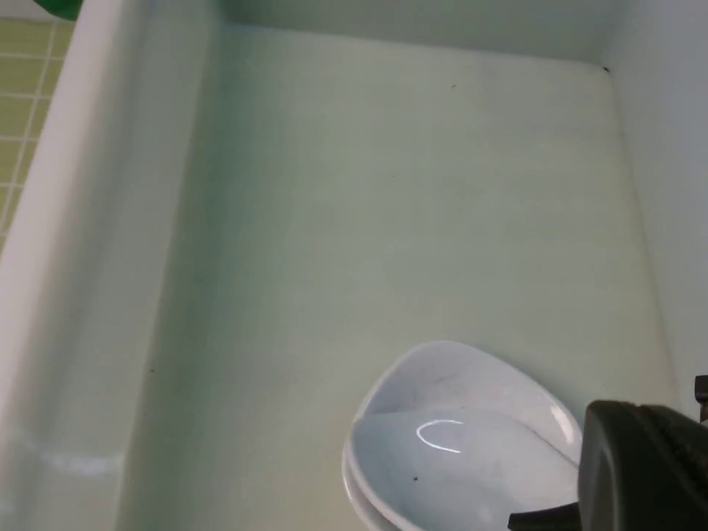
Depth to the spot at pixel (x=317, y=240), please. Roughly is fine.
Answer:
0.46 meters
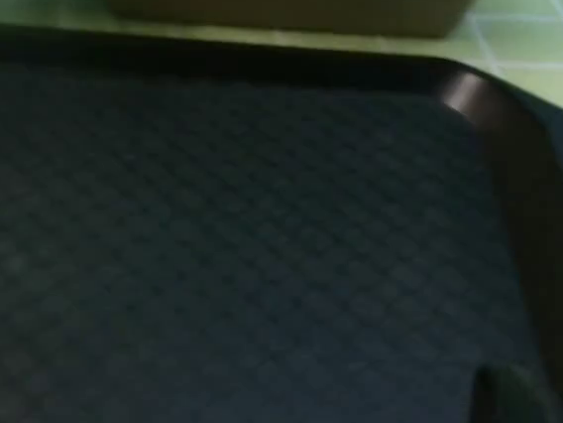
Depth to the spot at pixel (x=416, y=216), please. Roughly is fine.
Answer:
0.30 meters
